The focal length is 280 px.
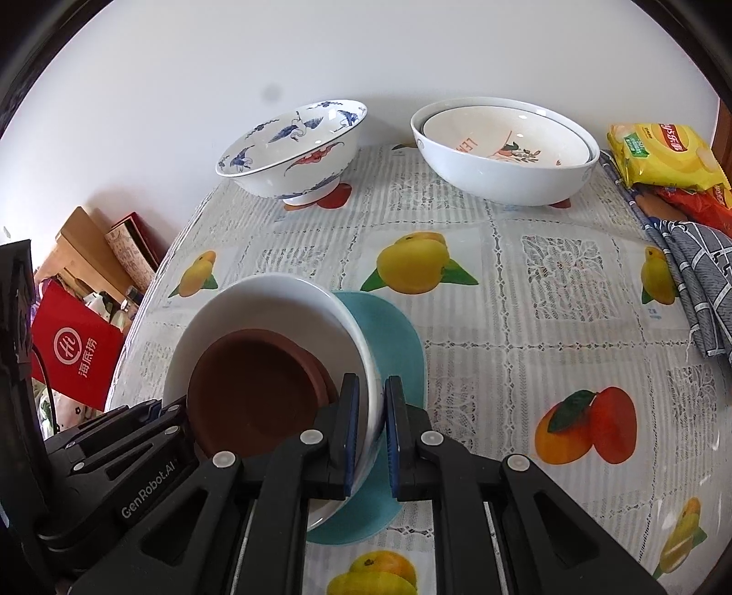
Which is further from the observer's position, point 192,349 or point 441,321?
point 441,321

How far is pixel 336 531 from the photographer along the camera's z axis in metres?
0.095

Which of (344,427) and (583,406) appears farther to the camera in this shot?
(583,406)

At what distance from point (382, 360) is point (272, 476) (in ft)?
0.275

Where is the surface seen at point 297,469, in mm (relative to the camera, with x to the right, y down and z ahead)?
(-18, 45, 62)

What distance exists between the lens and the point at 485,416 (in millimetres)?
148

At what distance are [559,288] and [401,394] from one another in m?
0.168

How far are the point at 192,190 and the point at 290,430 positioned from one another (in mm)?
542

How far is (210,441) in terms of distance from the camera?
0.105m

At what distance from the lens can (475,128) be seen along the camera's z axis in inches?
11.24

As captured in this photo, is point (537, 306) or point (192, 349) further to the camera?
point (537, 306)

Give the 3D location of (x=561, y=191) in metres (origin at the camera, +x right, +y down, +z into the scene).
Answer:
(0.163, -0.092, 0.184)

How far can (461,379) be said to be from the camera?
0.164 metres

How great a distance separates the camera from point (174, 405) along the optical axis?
0.380 ft

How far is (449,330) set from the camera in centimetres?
18.5

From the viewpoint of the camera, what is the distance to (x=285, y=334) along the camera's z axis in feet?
0.480

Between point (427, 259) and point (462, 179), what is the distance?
0.079 meters

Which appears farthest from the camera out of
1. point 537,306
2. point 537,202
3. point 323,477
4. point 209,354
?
point 537,202

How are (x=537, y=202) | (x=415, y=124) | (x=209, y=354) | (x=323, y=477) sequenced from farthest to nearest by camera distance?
(x=415, y=124) > (x=537, y=202) > (x=209, y=354) > (x=323, y=477)

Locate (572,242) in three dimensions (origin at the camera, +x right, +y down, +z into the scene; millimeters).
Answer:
(182, -52, 197)

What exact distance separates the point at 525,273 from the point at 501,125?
220 millimetres

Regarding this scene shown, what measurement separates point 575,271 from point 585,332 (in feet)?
0.182

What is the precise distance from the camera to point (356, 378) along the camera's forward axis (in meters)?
0.109
